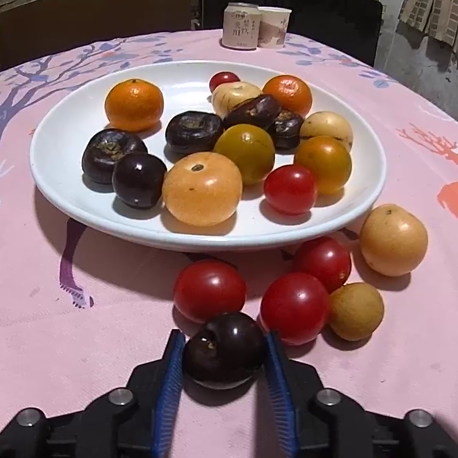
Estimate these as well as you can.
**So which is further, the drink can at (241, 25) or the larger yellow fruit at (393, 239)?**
The drink can is deeper.

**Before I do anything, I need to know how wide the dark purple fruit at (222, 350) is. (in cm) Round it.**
Maybe 3 centimetres.

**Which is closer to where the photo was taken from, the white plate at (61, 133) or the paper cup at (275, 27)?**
The white plate is the nearer one.

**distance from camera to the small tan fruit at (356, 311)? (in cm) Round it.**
About 13 centimetres.

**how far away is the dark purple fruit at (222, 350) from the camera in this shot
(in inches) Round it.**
It's about 4 inches away.

